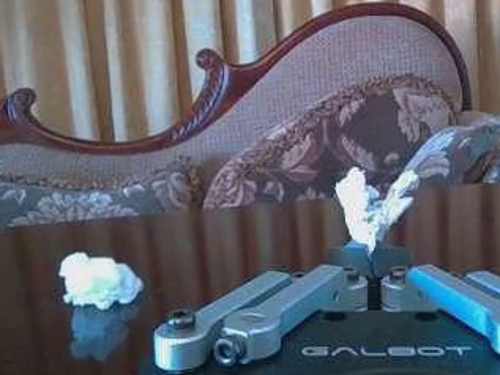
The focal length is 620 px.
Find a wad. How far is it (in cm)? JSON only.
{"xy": [98, 279], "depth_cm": 48.8}
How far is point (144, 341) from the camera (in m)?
0.439
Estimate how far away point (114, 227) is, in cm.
69.1
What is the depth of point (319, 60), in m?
1.883
